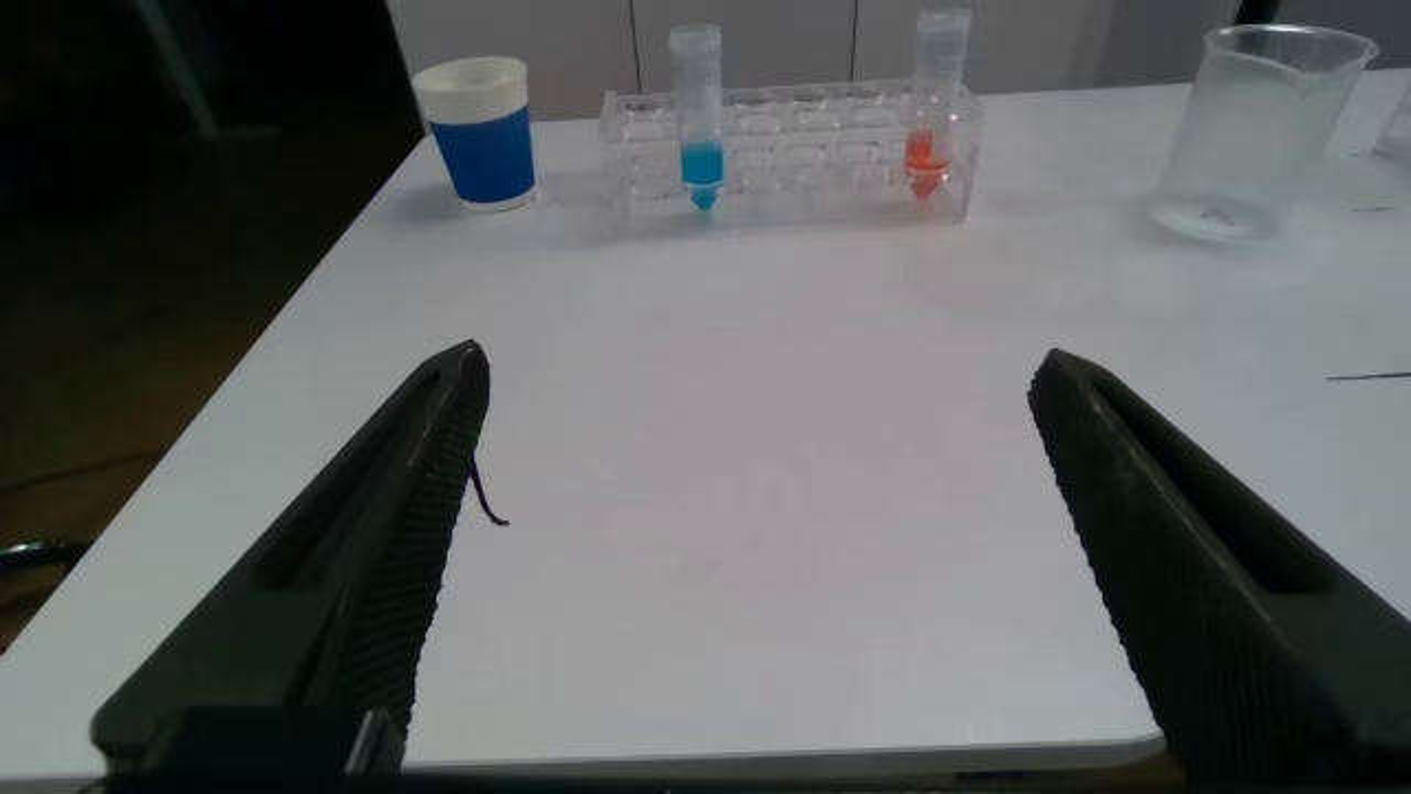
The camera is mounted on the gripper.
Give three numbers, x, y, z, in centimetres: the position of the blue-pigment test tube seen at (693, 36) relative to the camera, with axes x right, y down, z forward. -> (0.0, -21.1, 41.8)
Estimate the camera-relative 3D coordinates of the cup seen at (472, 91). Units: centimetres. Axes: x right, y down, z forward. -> (-14.2, -19.7, 46.0)
